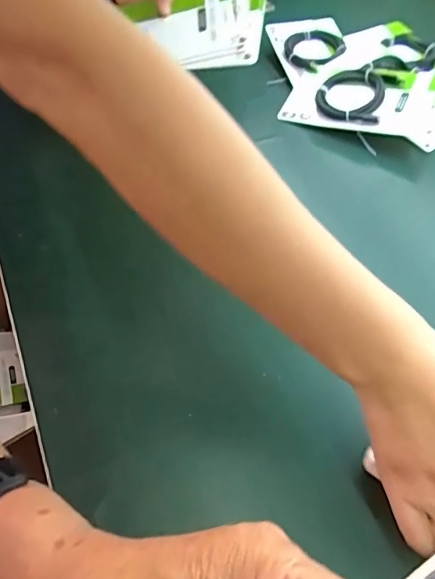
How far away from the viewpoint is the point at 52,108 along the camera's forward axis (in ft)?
0.81

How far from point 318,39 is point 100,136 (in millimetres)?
520

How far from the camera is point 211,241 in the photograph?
26.7 cm

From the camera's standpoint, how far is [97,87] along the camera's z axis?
226 mm

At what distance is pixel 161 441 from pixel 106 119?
22.5 centimetres

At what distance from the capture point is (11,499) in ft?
0.76

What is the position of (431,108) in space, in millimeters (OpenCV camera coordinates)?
(235, -200, 541)

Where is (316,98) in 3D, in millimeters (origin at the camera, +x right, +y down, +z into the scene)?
(116, -224, 575)

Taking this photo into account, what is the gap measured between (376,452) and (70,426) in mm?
206

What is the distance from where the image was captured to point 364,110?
1.781ft

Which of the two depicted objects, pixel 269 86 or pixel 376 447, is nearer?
pixel 376 447

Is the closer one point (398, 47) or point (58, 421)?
point (58, 421)

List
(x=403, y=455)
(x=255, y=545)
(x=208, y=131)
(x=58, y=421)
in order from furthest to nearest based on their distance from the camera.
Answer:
(x=58, y=421)
(x=403, y=455)
(x=208, y=131)
(x=255, y=545)

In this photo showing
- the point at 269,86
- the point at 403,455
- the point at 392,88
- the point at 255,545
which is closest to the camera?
the point at 255,545

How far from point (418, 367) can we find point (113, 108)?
201mm

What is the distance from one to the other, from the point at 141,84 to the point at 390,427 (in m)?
0.22

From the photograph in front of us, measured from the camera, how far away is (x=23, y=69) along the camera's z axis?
236 mm

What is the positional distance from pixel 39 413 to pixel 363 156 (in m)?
0.42

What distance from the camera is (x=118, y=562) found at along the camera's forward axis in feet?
0.62

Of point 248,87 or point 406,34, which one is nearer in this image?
point 248,87

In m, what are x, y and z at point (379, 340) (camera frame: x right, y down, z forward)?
(0.084, 0.026, 0.258)

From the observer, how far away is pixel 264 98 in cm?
60.1
